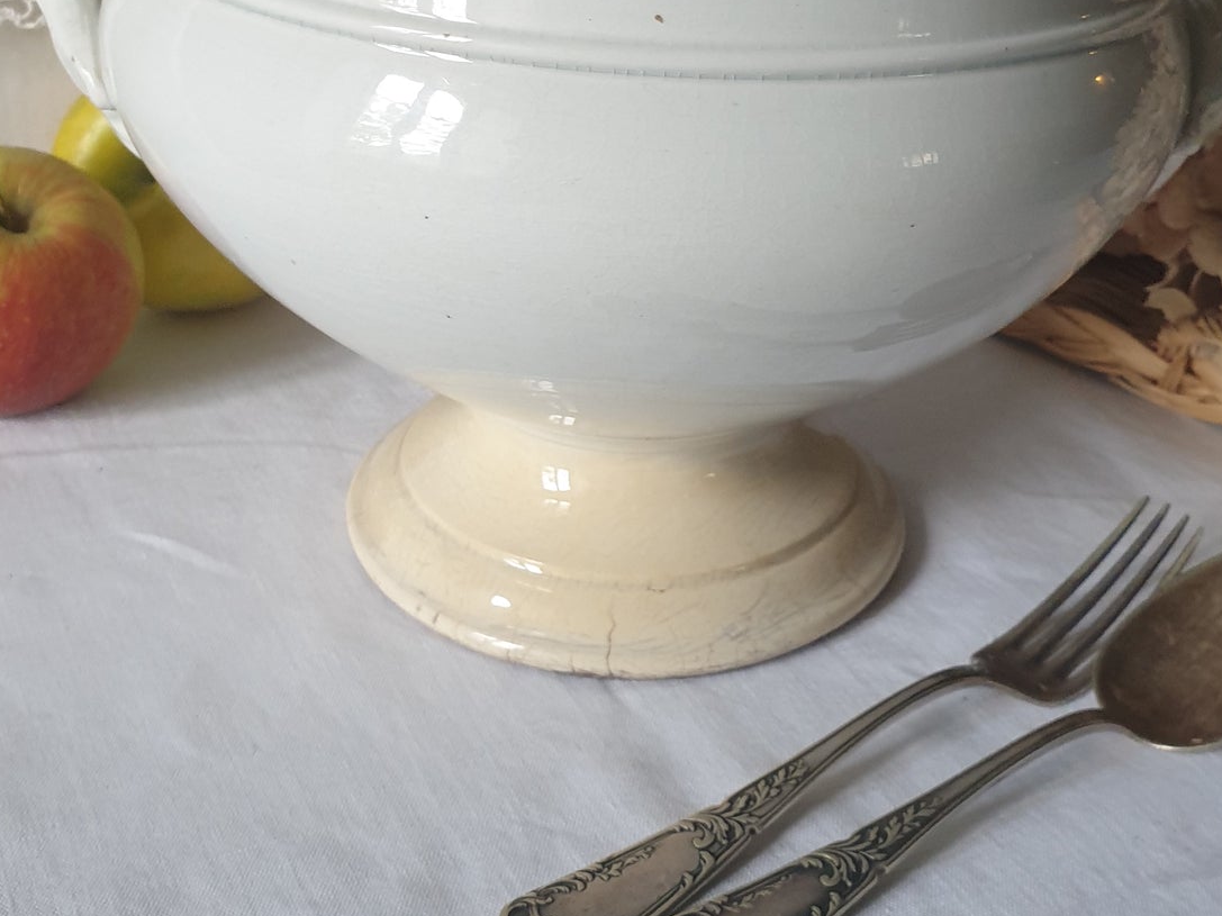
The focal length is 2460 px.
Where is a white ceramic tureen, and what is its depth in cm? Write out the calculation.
Pixel: (635, 152)
Edge pixels: (80, 84), (1151, 181)
Span in the image = √((1151 − 80)² + (181 − 84)²) = 1075 px
Real span ≈ 21.6 cm
Depth = focal length × real span ÷ span in the image = 2460 × 21.6 ÷ 1075 = 49.4 cm
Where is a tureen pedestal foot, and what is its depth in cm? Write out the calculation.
Pixel: (621, 541)
Edge pixels: (353, 526), (898, 555)
Span in the image = √((898 − 353)² + (555 − 526)²) = 546 px
Real span ≈ 12.5 cm
Depth = focal length × real span ÷ span in the image = 2460 × 12.5 ÷ 546 = 56.3 cm
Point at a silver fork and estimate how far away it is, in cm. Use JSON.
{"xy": [739, 818], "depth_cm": 48.8}
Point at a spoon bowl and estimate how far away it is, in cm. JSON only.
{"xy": [1220, 643], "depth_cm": 55.0}
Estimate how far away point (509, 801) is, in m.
0.501
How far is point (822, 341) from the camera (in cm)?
49.2
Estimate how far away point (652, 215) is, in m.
0.464
